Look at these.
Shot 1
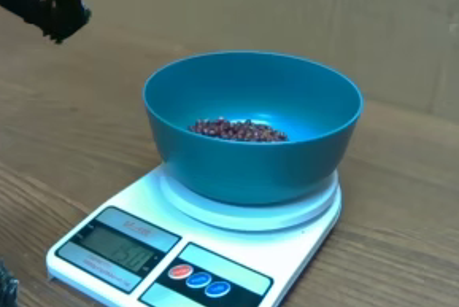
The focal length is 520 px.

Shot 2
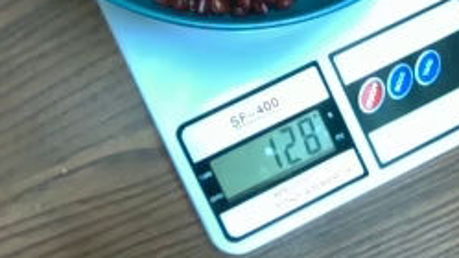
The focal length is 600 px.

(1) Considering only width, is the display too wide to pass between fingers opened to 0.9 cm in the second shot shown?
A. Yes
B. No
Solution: A. Yes
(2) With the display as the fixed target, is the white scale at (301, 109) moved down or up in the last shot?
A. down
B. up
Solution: A. down
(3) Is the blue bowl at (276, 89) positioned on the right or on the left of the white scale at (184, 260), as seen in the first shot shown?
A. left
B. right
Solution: B. right
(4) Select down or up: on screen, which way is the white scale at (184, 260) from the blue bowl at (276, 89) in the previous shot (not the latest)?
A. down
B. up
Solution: A. down
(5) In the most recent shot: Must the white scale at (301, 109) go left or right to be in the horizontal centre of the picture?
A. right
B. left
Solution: B. left
